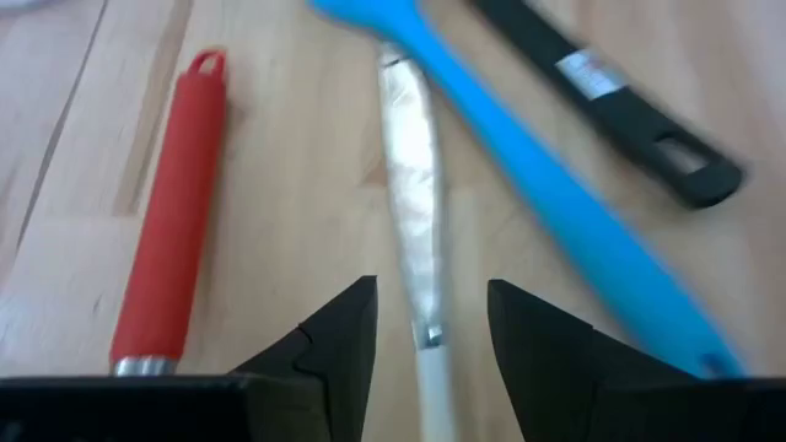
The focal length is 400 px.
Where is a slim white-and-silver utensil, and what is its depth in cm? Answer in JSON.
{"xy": [412, 210], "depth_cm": 14.6}
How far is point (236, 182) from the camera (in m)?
0.161
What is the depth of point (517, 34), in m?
0.167
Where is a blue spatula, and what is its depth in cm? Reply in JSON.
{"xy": [554, 184], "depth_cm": 13.8}
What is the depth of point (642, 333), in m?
0.124
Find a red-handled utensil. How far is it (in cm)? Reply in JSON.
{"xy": [172, 233], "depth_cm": 13.5}
